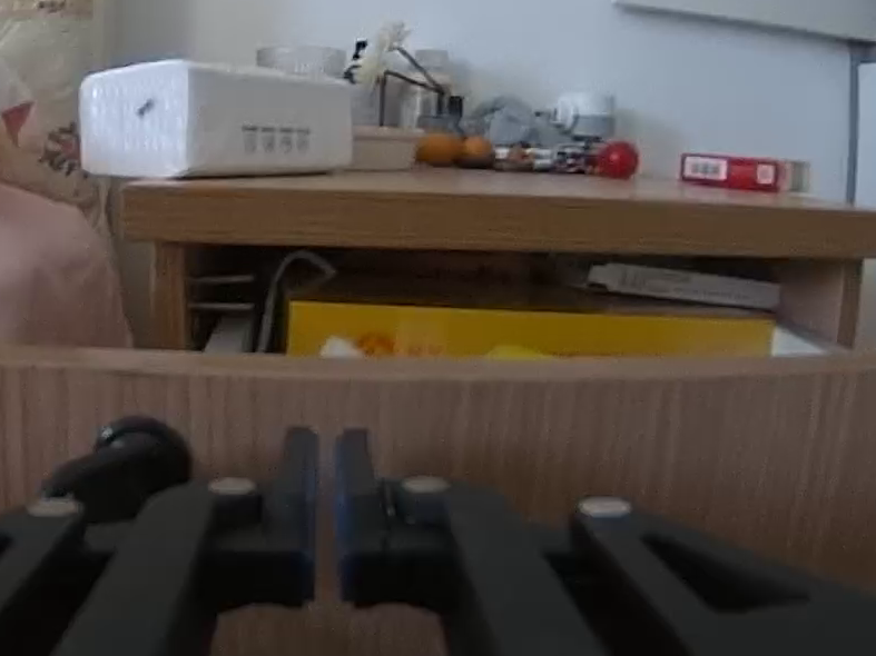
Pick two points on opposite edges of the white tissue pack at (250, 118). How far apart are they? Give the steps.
Real size ~ 15.6 cm
Endpoints: (80, 118), (351, 118)
Size in the image = 351 - 80 = 271 px
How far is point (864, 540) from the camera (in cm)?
16.7
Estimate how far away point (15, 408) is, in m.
0.174
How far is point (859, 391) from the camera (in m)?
0.166
